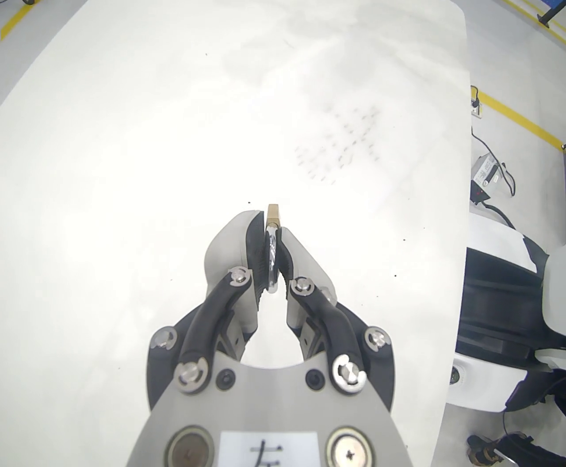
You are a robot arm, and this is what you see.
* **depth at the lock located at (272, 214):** 5 in
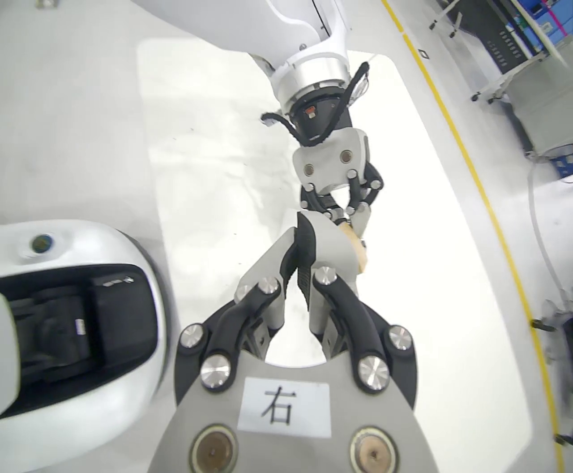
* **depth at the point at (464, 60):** 91 in
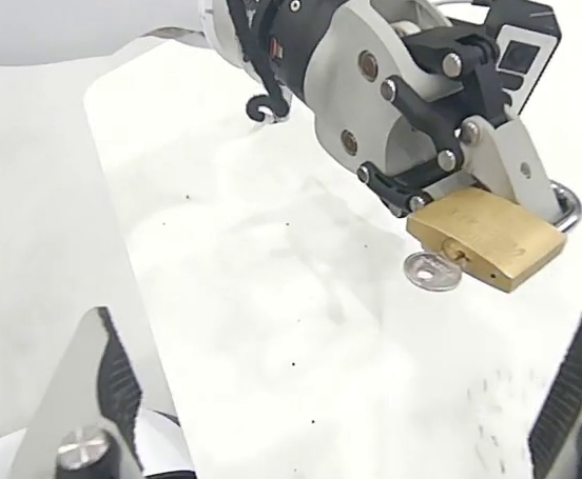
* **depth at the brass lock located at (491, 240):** 6 in
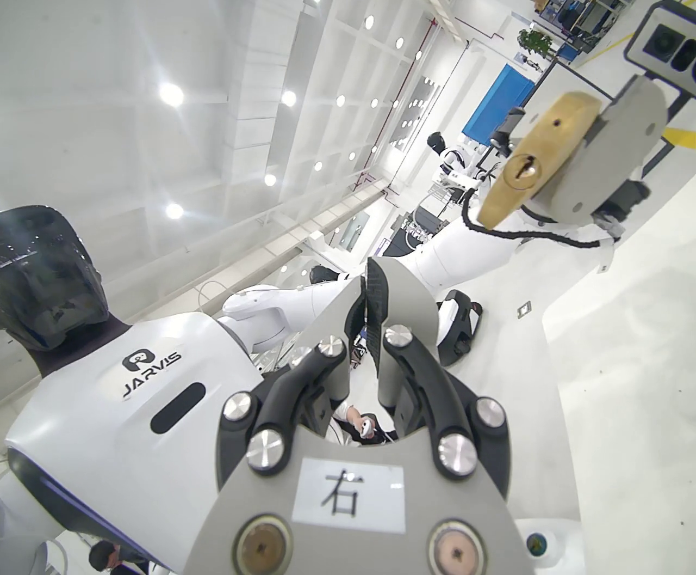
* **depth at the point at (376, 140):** 272 in
